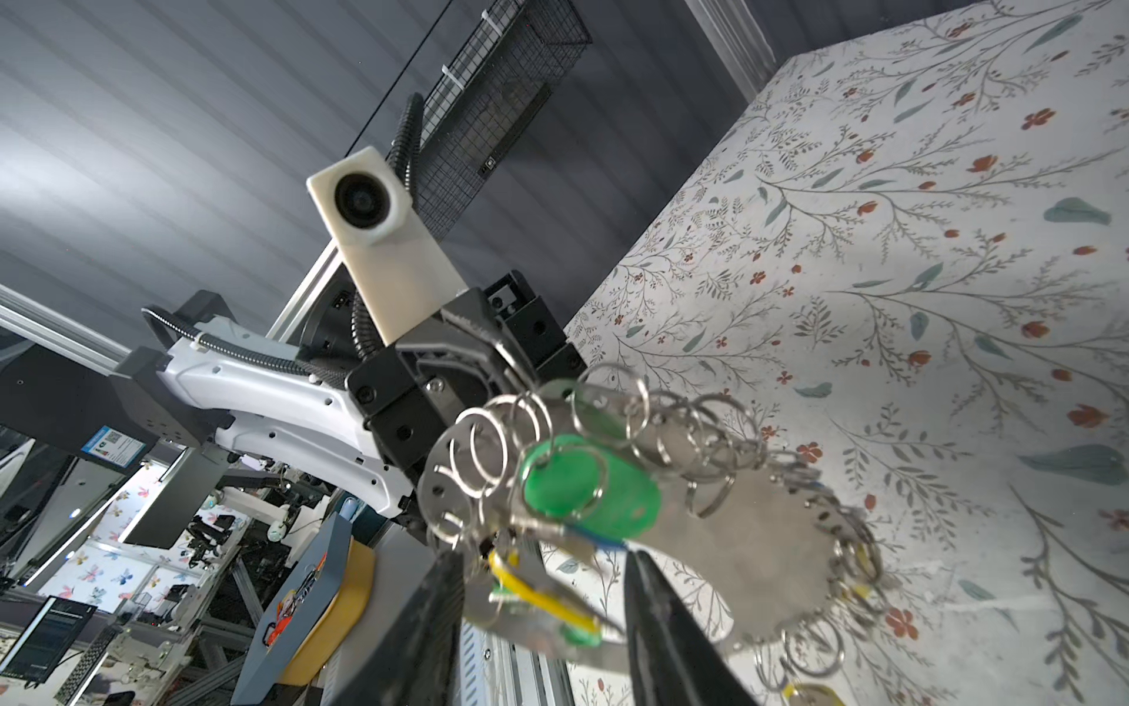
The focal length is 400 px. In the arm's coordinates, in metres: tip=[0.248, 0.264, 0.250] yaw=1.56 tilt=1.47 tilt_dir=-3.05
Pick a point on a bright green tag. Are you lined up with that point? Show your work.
Bright green tag: pixel (589, 488)
Going straight down, the gripper lands: below the image
Error right in the image ~ 0.016 m
Error up in the image ~ 0.014 m
Image right, in the arm's axes = (cos(yaw), sin(yaw)) = (cos(1.56), sin(1.56)) = (0.011, 1.000)
Image up, in the arm's axes = (-sin(yaw), cos(yaw)) = (-1.000, 0.011)
Move = error right * image right + error up * image up = 0.016 * (0.011, 1.000) + 0.014 * (-1.000, 0.011) = (-0.014, 0.016) m
Goal = tip + move = (0.248, 0.264) + (-0.014, 0.016) = (0.234, 0.280) m
Distance to move = sqrt((-0.014)**2 + 0.016**2) = 0.021 m
Lined up (within 0.02 m)? 0.021 >= 0.02, so no
